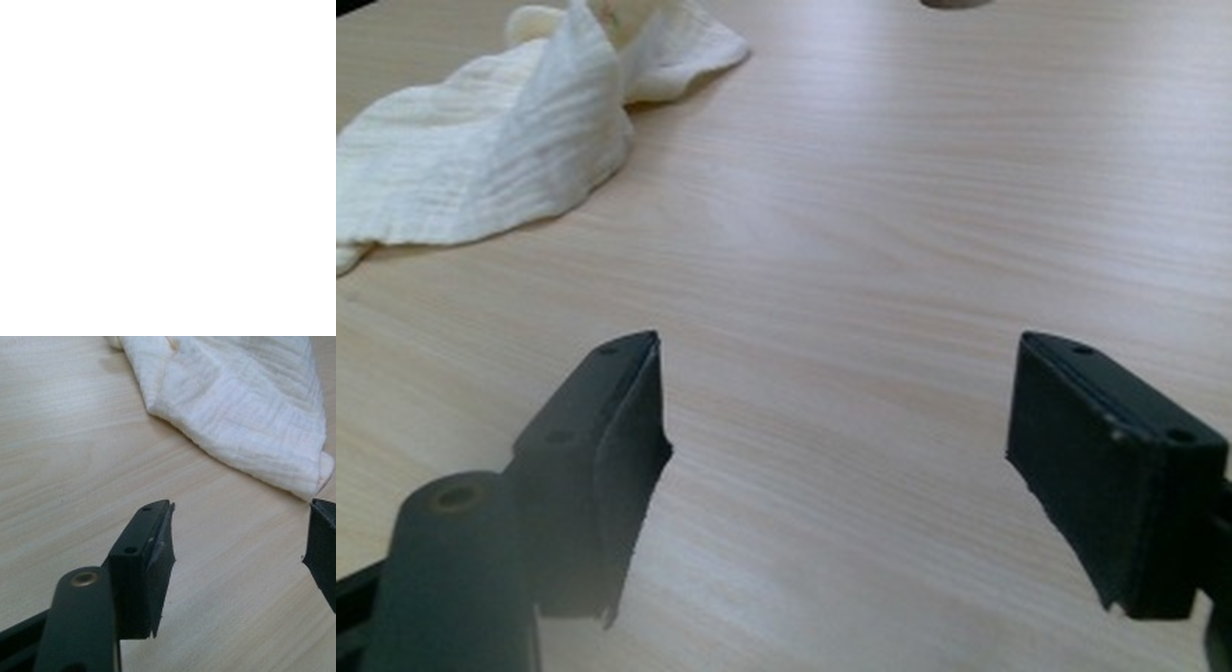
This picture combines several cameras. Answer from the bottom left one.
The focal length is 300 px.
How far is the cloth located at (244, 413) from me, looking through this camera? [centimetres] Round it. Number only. 24
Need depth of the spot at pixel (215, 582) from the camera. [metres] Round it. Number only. 0.16
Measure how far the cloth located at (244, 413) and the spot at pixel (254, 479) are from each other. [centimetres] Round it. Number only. 7
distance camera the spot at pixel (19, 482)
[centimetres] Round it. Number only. 18
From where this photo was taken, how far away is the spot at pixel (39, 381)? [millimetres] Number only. 236
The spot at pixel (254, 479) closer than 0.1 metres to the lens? no
